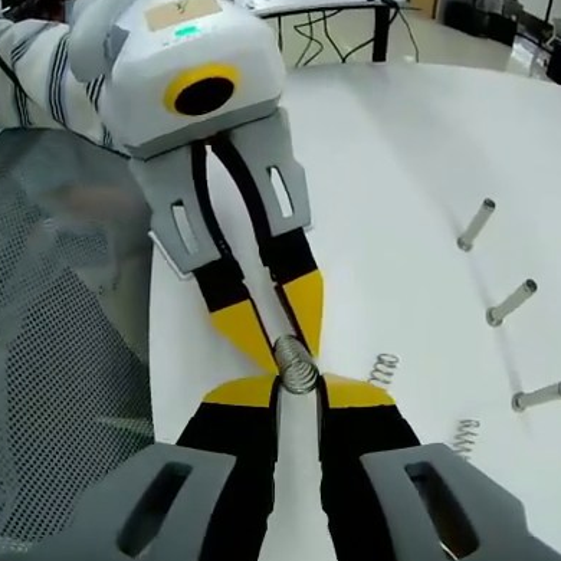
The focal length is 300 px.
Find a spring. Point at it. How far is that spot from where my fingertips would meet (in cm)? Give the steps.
Where the fingertips would meet: pixel (301, 382), depth ≈ 12.5 cm
Spring: pixel (298, 370), depth ≈ 12.4 cm
Forward = object depth - fingertip depth = 12.4 - 12.5 = -0.1 cm
Right of the fingertips ≈ -0.1 cm
Down from the fingertips ≈ -0.7 cm
Distance = √(forward² + right² + down²) = √((-0.1)² + (-0.1)² + (-0.7)²) = 0.7 cm
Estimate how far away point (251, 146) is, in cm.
14.1
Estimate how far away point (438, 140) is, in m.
0.347
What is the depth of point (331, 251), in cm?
25.8
